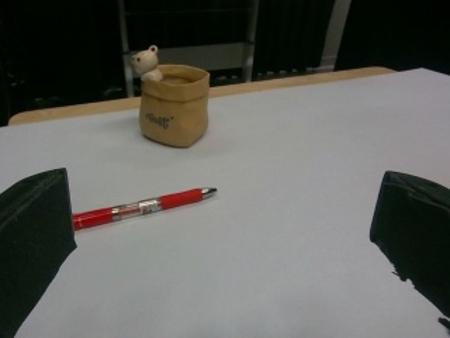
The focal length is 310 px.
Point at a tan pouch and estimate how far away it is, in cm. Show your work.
Pixel: (173, 106)
Edges: (141, 104), (207, 107)
Apparent size = sqrt((207 - 141)^2 + (107 - 104)^2) = 66 px
True size ≈ 7.7 cm
Distance = focal length * true size / apparent size = 310 * 7.7 / 66 = 36.2 cm
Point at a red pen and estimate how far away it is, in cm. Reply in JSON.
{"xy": [142, 207], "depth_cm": 26.6}
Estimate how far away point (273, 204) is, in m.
0.28
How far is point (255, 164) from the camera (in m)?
0.34
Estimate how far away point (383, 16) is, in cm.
127.0
